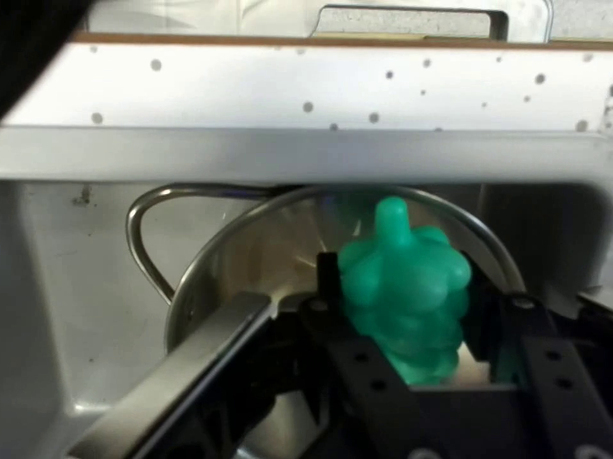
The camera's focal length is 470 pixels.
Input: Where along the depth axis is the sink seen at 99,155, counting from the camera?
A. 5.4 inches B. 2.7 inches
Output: A
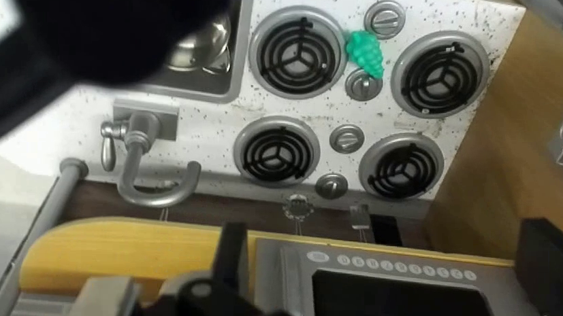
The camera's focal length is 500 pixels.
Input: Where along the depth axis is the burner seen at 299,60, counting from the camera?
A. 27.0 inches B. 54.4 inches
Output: A
